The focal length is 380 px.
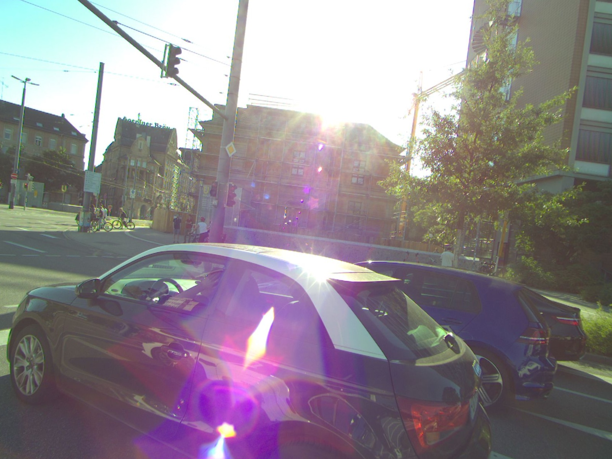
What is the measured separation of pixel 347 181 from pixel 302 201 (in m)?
5.06

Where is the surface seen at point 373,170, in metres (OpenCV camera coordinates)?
(6.71, -5.68, 38.53)

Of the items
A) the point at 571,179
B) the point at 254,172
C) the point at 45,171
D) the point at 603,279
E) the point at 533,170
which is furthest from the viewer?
the point at 45,171

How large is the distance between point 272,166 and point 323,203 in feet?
20.3

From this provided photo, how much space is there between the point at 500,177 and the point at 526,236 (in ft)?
64.6

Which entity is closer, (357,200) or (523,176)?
(523,176)

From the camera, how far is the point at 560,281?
74.3 feet

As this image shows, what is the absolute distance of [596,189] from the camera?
28744 millimetres

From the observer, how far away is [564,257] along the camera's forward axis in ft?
83.3

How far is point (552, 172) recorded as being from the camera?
994 centimetres

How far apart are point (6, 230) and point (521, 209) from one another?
22.1 metres

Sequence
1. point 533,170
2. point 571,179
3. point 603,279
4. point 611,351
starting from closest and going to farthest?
point 611,351, point 533,170, point 603,279, point 571,179

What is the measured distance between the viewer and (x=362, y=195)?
3732cm

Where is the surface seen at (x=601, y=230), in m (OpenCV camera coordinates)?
(16.79, 0.07, 22.30)

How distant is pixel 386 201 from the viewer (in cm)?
3859

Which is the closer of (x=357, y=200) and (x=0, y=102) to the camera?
(x=357, y=200)

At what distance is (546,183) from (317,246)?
19.2 m

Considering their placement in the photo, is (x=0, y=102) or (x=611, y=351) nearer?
(x=611, y=351)

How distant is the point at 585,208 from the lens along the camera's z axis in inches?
903

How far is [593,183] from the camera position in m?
27.8

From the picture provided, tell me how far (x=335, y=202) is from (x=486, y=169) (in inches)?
1162

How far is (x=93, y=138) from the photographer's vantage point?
23.5m

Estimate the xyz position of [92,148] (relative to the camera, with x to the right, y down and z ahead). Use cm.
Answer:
(-1352, -491, 2344)
